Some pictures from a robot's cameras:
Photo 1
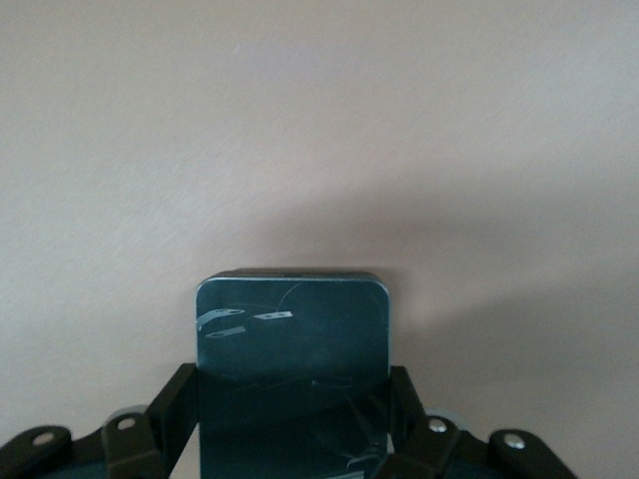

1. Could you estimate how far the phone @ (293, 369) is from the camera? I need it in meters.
0.146 metres
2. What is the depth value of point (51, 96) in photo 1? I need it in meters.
0.166 metres
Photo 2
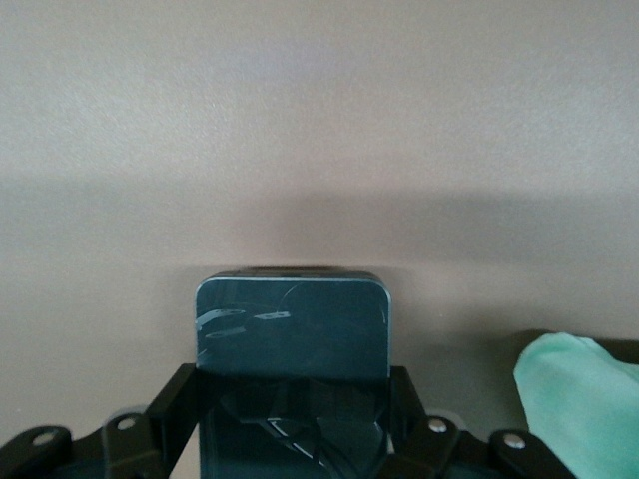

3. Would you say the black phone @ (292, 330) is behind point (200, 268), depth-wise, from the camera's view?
no
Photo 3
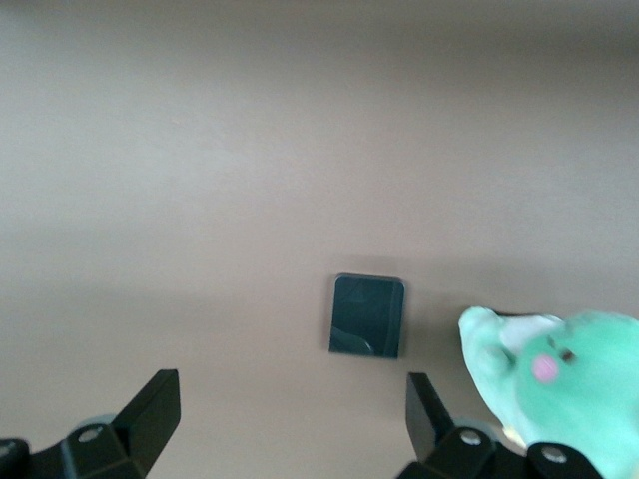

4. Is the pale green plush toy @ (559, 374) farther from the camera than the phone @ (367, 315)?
no
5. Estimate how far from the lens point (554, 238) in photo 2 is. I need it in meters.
0.170 metres
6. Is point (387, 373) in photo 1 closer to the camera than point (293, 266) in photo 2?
yes
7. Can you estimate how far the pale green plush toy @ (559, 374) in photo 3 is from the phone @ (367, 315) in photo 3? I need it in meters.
0.189 metres
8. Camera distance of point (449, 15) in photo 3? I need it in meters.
0.375 metres
